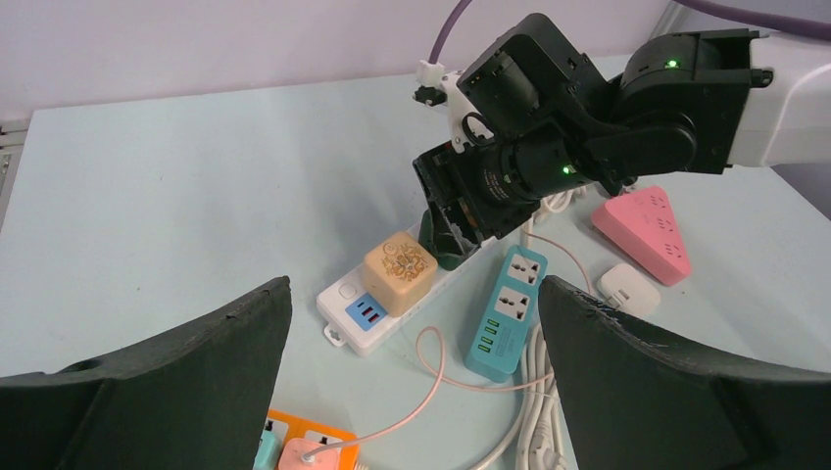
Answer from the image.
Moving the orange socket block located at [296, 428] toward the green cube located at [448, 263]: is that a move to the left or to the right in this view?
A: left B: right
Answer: B
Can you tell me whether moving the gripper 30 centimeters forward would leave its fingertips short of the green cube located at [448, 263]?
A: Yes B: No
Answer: B
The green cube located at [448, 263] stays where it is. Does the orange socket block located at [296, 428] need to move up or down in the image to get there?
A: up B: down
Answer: A
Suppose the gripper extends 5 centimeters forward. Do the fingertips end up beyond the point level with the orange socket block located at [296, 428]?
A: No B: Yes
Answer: B
